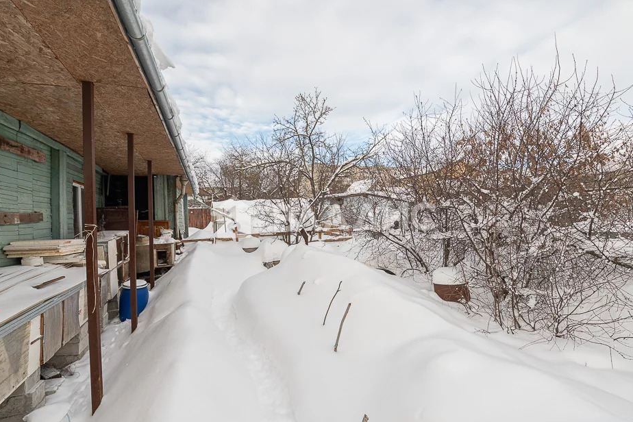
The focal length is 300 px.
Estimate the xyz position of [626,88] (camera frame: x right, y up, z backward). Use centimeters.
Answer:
(396, 157, -386)

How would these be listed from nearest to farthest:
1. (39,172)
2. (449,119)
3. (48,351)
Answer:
1. (48,351)
2. (39,172)
3. (449,119)

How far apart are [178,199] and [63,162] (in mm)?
5255

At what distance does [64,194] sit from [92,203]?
10.1ft

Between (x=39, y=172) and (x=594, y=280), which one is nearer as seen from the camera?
(x=594, y=280)

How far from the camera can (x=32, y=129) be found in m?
4.11

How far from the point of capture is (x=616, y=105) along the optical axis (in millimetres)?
3956

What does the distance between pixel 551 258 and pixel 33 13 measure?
5.28 m

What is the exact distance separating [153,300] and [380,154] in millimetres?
6027

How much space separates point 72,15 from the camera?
5.85 ft

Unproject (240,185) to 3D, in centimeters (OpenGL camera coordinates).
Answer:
(-692, 227, -2756)

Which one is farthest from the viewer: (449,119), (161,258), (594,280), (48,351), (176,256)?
(176,256)

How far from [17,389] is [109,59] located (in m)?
3.01

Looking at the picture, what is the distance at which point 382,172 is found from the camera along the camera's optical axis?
22.4ft

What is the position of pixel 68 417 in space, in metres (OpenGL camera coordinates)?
(-2.27, -1.89, -2.71)

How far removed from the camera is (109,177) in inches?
328

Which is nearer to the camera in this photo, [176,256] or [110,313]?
[110,313]

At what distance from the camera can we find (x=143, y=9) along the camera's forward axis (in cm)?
202

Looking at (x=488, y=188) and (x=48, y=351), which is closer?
(x=48, y=351)

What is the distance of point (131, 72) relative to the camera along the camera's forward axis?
2460 millimetres

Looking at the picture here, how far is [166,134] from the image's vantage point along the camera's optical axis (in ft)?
13.9

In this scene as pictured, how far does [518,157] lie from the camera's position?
4.19 metres

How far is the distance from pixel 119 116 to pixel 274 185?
6.52 metres
